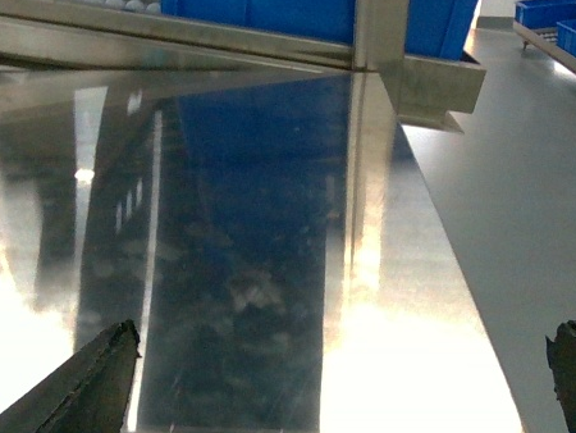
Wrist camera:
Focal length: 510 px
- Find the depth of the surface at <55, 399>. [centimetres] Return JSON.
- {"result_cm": 7.8}
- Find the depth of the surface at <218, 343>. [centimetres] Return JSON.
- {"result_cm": 25.0}
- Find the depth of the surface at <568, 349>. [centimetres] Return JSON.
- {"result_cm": 9.3}
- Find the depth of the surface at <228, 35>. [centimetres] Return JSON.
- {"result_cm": 72.1}
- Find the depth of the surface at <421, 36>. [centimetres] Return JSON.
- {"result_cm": 74.5}
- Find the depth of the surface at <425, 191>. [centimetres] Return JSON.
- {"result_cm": 39.6}
